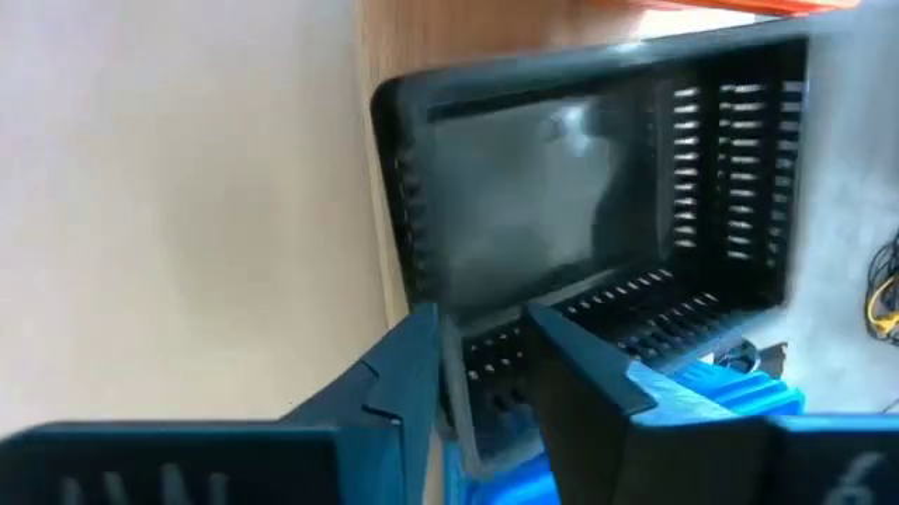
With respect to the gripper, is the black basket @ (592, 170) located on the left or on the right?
right
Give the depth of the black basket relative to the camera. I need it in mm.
243 mm
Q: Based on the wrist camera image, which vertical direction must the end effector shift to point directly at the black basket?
up
